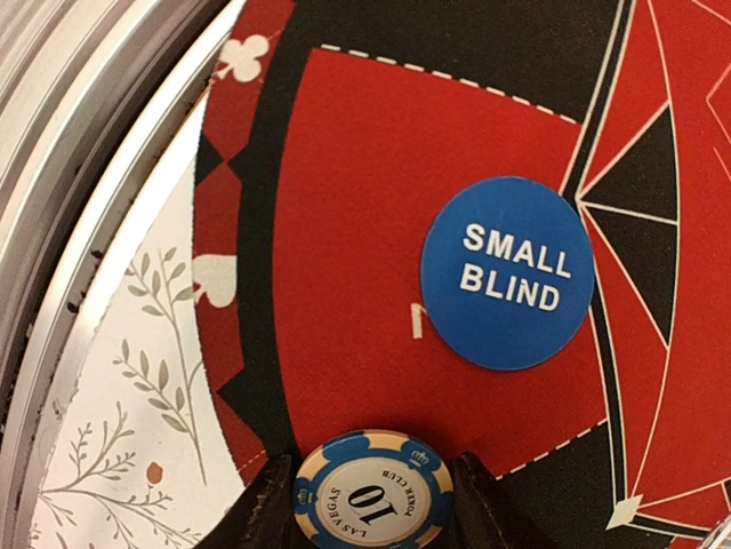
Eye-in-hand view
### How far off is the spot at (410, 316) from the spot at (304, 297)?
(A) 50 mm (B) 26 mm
(B)

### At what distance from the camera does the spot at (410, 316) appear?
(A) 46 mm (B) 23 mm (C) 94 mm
(C)

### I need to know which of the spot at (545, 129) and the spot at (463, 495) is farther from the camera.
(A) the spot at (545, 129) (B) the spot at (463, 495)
(A)

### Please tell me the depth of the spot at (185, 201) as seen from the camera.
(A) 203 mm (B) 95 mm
(B)

